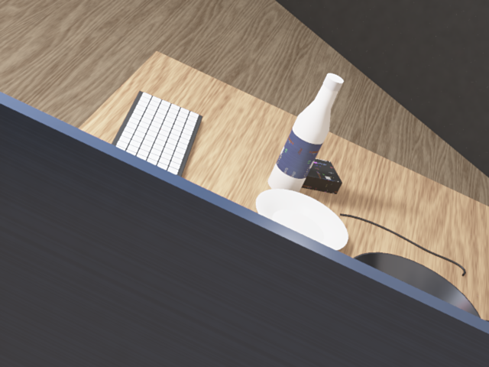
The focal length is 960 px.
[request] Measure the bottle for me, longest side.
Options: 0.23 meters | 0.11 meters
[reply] 0.23 meters
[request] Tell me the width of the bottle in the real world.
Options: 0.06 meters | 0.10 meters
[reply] 0.06 meters
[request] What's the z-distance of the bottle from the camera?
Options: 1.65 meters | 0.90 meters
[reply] 1.65 meters
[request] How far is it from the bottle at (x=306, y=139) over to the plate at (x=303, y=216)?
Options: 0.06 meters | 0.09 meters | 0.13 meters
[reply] 0.13 meters
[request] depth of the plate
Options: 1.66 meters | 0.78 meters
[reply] 1.66 meters
